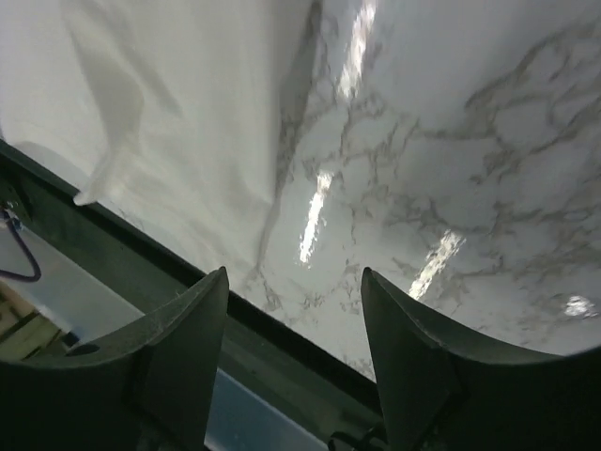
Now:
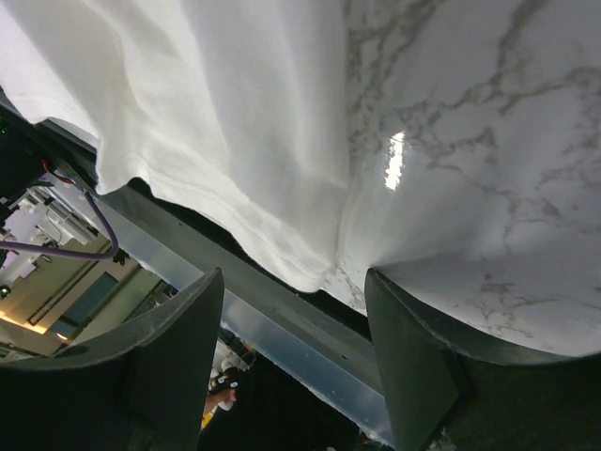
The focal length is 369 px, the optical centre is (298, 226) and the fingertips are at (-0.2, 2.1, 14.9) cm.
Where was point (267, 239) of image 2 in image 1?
[210, 247]
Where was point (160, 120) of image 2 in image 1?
[149, 154]
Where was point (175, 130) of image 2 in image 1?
[160, 161]
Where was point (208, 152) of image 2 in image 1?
[184, 176]
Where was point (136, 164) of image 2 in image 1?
[113, 185]
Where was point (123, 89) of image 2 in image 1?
[130, 129]
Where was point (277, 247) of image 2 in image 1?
[220, 252]
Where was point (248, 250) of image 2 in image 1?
[193, 259]
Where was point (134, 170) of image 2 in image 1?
[109, 189]
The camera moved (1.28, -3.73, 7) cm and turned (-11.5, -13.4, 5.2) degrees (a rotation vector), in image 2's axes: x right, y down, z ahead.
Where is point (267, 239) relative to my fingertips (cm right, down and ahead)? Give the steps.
Same point in image 1: (210, 247)
Lens distortion: small
With the camera's turn undone = (210, 247) rotated by (11.5, 13.4, -5.2) degrees = (297, 177)
Shift in y = 177 - 239 = -62 px
Pixels from centre = 177 - 226 = -49 px
Depth = (focal length × move down - pixels from centre × move ahead) / shift = (369 × (-3.73) - (-49) × 7) / (-62) = (-1376.37 - (-343)) / (-62) = -1033.37 / (-62) = 16.7 cm
Right of the camera = (x - centre x) × depth / focal length = (267 - 298) × 16.7 / 369 = -1.4 cm
Down from the camera = (y - centre y) × depth / focal length = (239 - 226) × 16.7 / 369 = 0.6 cm
Offset = (right, down, depth) - fingertips = (-1.4, 0.6, 16.7) - (-0.2, 2.1, 14.9) = (-1.2, -1.5, 1.8) cm
Between the fingers? no
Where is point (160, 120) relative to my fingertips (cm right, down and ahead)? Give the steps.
Same point in image 1: (149, 154)
Lens distortion: small
With the camera's turn undone = (149, 154) rotated by (11.5, 13.4, -5.2) degrees = (228, 91)
Shift in x = 228 - 160 = 68 px
Pixels from centre = 228 - 298 = -70 px
Depth = (focal length × move right - pixels from centre × move ahead) / shift = (369 × 1.28 - (-70) × 7) / 68 = (472.32 - (-490)) / 68 = 962.32 / 68 = 14.2 cm
Right of the camera = (x - centre x) × depth / focal length = (160 - 298) × 14.2 / 369 = -5.3 cm
Down from the camera = (y - centre y) × depth / focal length = (120 - 226) × 14.2 / 369 = -4.1 cm
Offset = (right, down, depth) - fingertips = (-5.3, -4.1, 14.2) - (-0.2, 2.1, 14.9) = (-5.1, -6.2, -0.7) cm
Between the fingers? no
